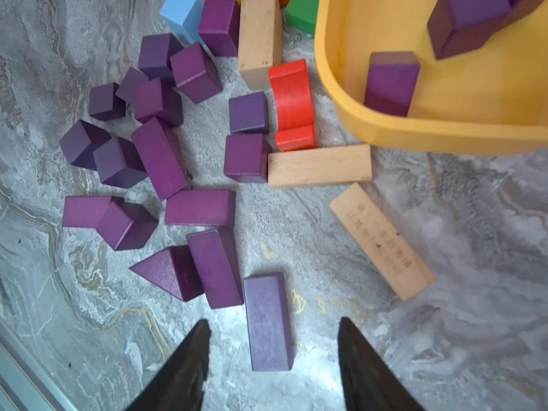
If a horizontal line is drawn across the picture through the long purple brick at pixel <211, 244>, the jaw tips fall below it.
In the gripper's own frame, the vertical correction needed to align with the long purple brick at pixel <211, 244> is 21 mm down.
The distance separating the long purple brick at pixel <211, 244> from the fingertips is 98 mm.
